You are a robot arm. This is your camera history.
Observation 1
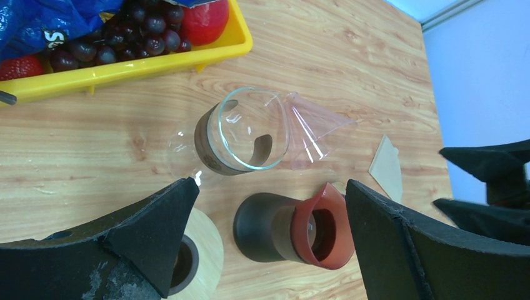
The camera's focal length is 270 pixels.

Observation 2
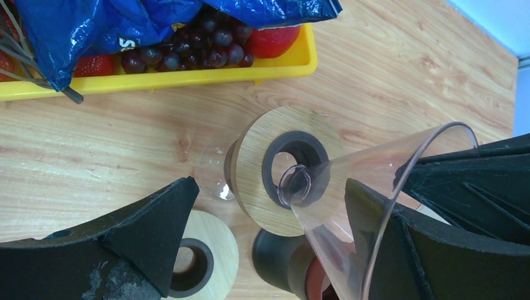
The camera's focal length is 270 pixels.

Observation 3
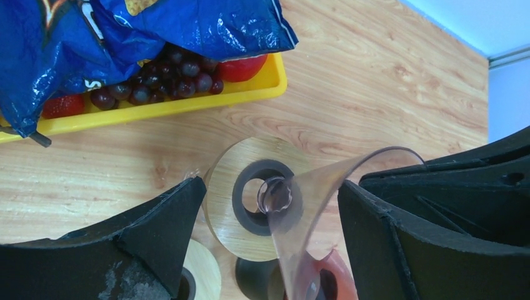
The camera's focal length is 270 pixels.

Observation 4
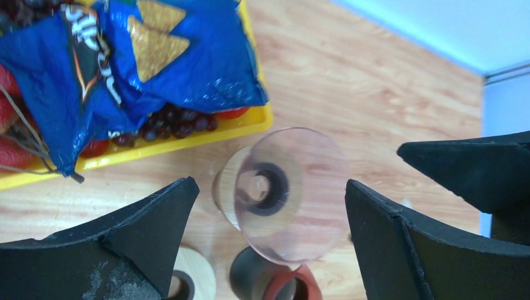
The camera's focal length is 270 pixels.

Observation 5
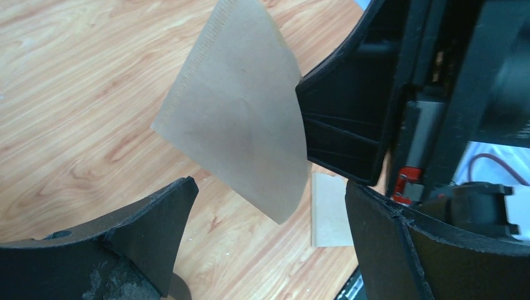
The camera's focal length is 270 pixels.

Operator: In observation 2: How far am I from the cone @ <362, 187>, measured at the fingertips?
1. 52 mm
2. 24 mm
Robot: 1.
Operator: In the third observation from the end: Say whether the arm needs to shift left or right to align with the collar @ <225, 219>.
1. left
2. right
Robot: 1.
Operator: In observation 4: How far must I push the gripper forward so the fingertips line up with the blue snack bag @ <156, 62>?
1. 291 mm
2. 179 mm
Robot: 2.
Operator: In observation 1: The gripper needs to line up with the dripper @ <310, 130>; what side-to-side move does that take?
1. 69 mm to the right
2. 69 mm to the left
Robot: 1.
